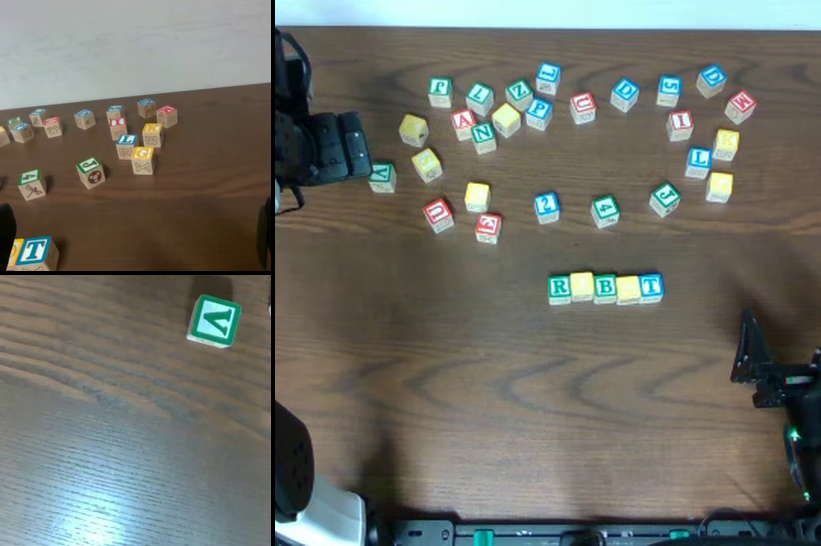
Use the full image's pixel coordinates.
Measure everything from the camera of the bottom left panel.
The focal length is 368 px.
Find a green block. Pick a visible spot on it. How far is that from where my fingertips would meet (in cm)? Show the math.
Where the fingertips would meet: at (155, 491), depth ~ 9.5 cm
Green block: at (215, 319), depth ~ 25.7 cm
Ahead = object depth - fingertip depth = 25.7 - 9.5 = 16.2 cm
Right of the fingertips ~ 4.0 cm
Down from the fingertips ~ -6.3 cm
Total distance = sqrt(ahead**2 + right**2 + down**2) = sqrt(16.2**2 + 4.0**2 + (-6.3)**2) = 17.8 cm
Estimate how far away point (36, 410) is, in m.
0.28
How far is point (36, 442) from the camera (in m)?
0.28
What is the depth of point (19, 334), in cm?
28.5
